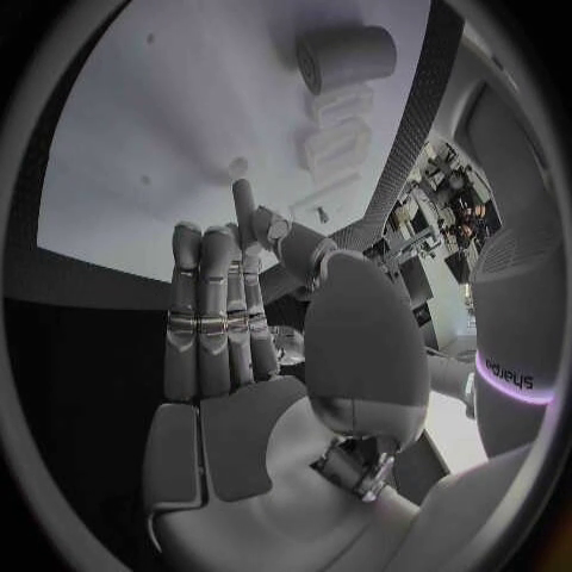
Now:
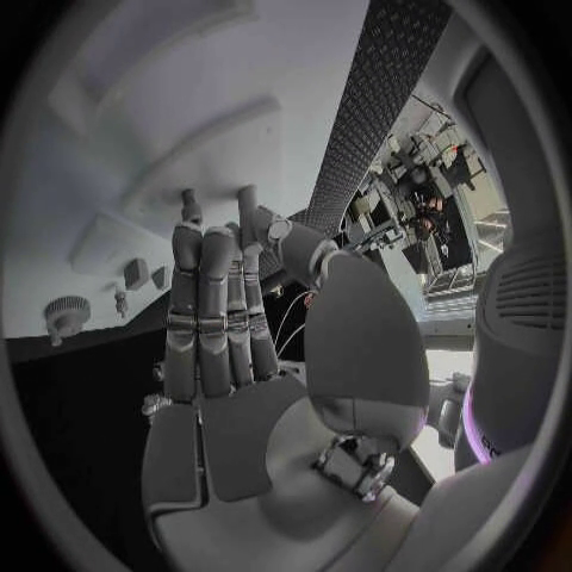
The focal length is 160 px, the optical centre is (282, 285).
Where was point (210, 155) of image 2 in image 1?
[332, 193]
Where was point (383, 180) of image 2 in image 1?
[422, 188]
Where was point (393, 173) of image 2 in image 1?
[432, 180]
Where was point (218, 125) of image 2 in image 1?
[338, 183]
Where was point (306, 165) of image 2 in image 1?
[365, 195]
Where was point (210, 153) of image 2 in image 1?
[332, 193]
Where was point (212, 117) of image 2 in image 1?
[337, 180]
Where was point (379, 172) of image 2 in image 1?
[418, 180]
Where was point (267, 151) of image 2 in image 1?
[350, 192]
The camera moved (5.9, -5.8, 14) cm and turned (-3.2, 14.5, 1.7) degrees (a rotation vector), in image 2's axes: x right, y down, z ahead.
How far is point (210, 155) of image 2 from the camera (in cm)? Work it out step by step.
In image 1: (332, 193)
Lens distortion: too large to triangulate
Estimated depth ≈ 7.9 cm
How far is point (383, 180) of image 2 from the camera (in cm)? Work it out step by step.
In image 1: (422, 188)
Lens distortion: too large to triangulate
Estimated depth ≈ 202.7 cm
